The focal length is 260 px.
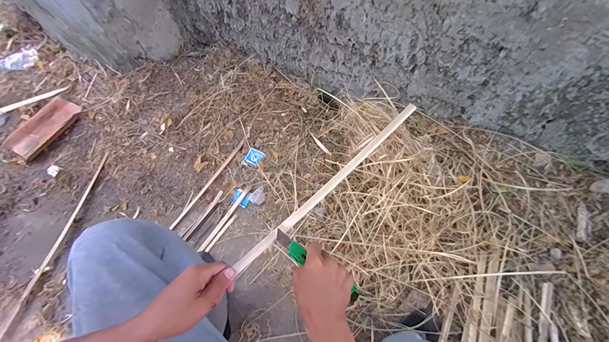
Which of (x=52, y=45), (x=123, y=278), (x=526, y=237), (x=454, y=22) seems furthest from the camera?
(x=52, y=45)

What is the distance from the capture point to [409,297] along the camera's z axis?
2.504ft

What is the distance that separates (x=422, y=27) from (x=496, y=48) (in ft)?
0.709

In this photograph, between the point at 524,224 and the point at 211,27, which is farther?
the point at 211,27

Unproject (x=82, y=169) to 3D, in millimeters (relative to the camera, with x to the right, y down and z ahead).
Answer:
(-894, -5, 1037)

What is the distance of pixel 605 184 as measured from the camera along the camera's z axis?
0.850 m

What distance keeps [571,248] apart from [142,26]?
1.743m

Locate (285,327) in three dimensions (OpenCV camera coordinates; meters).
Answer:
(-0.055, 0.452, 0.744)

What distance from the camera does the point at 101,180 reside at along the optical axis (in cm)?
100.4

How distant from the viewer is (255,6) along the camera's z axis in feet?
3.168

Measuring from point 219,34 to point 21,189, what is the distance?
100.0cm

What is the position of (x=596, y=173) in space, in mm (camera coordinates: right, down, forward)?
(982, 8, 867)

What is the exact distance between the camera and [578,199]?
86.6cm

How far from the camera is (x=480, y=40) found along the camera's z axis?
736mm

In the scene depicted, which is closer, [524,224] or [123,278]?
[123,278]

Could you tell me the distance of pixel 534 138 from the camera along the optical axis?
0.897 meters

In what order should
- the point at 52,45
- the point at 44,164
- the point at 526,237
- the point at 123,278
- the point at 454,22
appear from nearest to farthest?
the point at 123,278, the point at 454,22, the point at 526,237, the point at 44,164, the point at 52,45

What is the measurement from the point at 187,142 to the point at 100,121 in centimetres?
42.1

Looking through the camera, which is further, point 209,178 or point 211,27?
point 211,27

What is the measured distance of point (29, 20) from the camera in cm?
131.8

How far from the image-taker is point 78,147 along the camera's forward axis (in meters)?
1.078

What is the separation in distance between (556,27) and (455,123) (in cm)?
38.0

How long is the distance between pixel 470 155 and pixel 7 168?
1788mm
